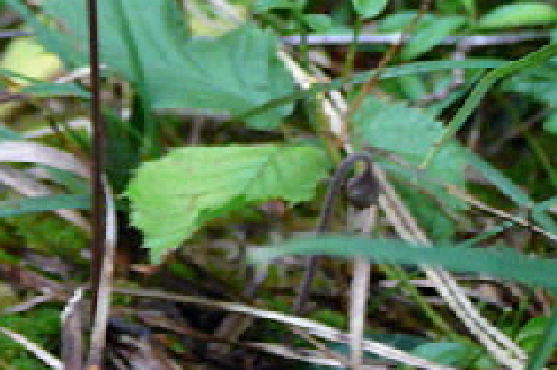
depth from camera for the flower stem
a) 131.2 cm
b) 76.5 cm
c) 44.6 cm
c
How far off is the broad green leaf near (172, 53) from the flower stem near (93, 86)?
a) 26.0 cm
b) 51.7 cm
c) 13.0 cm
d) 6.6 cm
d
